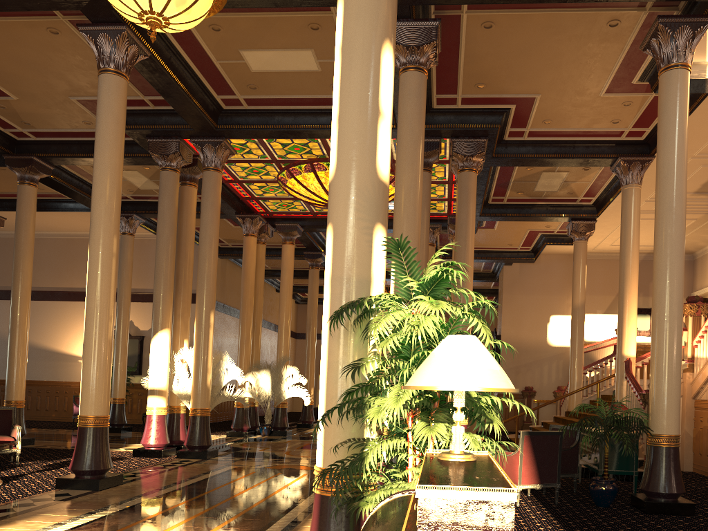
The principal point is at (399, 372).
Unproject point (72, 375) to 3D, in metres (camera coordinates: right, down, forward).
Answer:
(-10.93, 0.11, 19.97)

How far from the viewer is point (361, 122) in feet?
10.9

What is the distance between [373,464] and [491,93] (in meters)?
8.68

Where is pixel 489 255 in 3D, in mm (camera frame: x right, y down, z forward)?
(2944, -4001, 20533)

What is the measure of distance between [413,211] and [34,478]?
20.7 ft

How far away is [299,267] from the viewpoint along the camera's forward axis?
955 inches

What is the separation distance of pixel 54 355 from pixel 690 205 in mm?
19810

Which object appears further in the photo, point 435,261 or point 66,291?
point 66,291

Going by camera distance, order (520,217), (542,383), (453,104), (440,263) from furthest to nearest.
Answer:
(440,263), (542,383), (520,217), (453,104)

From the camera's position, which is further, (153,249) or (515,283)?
(515,283)

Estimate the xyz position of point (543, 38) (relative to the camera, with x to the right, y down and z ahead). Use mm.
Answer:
(1877, -4553, 8188)

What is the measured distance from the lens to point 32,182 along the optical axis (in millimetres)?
12368

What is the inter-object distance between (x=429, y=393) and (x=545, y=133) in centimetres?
979

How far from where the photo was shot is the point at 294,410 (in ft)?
109

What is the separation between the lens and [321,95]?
9944 mm

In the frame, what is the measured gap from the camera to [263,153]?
12454 millimetres

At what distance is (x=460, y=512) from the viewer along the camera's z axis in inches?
58.0

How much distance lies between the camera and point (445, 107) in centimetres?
1020

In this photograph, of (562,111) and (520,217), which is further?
(520,217)

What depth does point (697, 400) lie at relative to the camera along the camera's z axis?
11.1 metres

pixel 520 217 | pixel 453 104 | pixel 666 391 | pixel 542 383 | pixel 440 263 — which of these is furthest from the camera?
pixel 440 263

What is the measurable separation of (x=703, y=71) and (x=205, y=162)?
27.7ft

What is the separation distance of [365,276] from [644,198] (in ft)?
45.4
